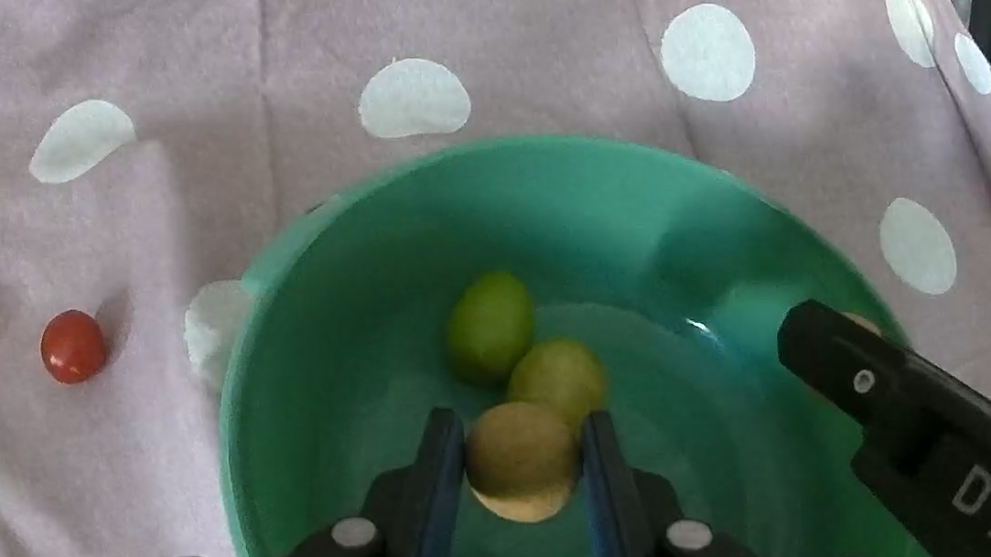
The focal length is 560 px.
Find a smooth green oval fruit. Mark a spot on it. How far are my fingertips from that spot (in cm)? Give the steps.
Where the fingertips would meet: at (526, 435), depth: about 13.1 cm
Smooth green oval fruit: at (492, 318), depth: about 19.9 cm
Ahead = object depth - fingertip depth = 19.9 - 13.1 = 6.8 cm
Right of the fingertips: about -1.2 cm
Down from the fingertips: about -2.4 cm
Total distance = sqrt(ahead^2 + right^2 + down^2) = sqrt(6.8^2 + (-1.2)^2 + (-2.4)^2) = 7.3 cm
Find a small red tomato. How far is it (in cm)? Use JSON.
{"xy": [70, 347], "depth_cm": 16.8}
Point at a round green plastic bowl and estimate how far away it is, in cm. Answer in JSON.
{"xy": [645, 256], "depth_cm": 22.4}
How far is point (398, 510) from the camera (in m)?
0.08
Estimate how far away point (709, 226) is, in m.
0.21
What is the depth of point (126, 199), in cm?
21.5
